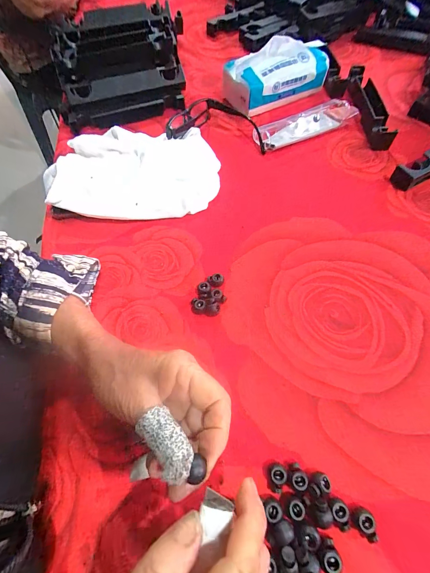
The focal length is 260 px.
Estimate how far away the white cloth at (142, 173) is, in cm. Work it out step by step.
Edges: (44, 173), (218, 173)
Actual span ≈ 25.2 cm
Span in pixels = 218 - 44 = 174 px
Distance from the camera = focal length · actual span / span in pixels = 260 · 25.2 / 174 = 37.7 cm
